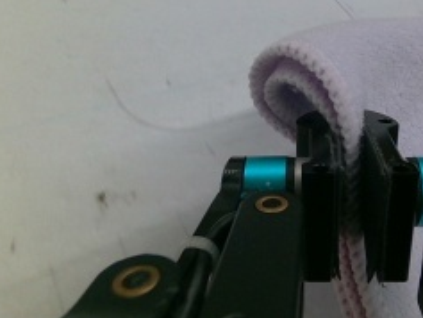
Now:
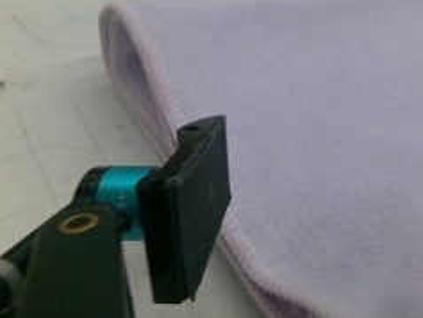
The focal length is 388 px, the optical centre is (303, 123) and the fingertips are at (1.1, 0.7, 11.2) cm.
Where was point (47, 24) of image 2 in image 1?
[144, 93]
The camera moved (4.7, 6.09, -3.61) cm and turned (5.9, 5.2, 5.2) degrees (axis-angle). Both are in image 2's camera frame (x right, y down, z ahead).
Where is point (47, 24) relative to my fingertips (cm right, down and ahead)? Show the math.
In image 1: (144, 93)
Lens distortion: small
Without the rotation = (144, 93) rotated by (-5.9, -5.2, -5.2) degrees = (101, 149)
Parallax in y = 149 - 24 = 125 px
Pixels from centre = 149 - 123 = 26 px
Depth = (focal length * move down - pixels from centre * move ahead) / parallax = (388 * 6.09 - 26 * (-3.61)) / 125 = (2362.92 - (-93.86)) / 125 = 2456.78 / 125 = 19.7 cm
Right of the camera: about -13.2 cm
Down from the camera: about -5.1 cm
From the fingertips = (right, down, depth) - fingertips = (-13.2, -5.1, 19.7) - (1.1, 0.7, 11.2) = (-14.3, -5.8, 8.5) cm
Between the fingers? no
